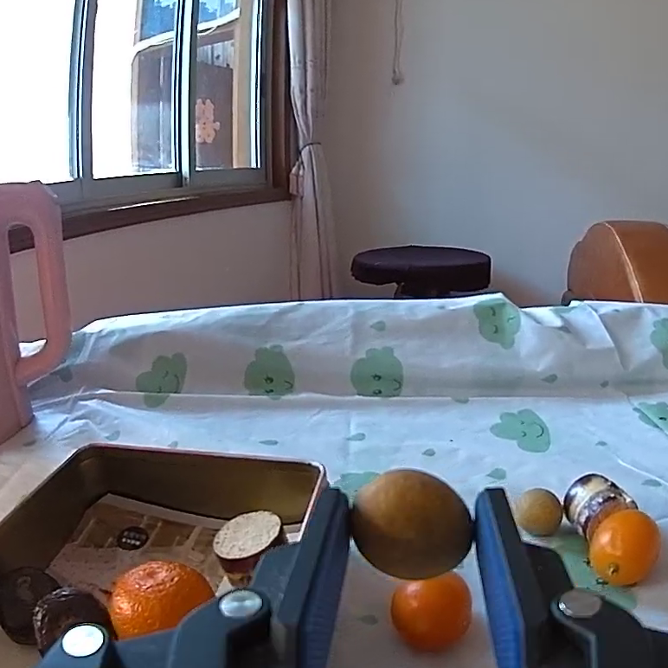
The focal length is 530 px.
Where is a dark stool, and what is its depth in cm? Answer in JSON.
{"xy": [423, 272], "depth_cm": 210.2}
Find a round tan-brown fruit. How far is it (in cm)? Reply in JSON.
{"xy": [408, 522], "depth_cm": 11.1}
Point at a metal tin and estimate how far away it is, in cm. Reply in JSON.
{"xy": [591, 495], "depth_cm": 26.1}
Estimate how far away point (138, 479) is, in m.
0.271
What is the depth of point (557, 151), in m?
2.319
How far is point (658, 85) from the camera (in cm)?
208.0
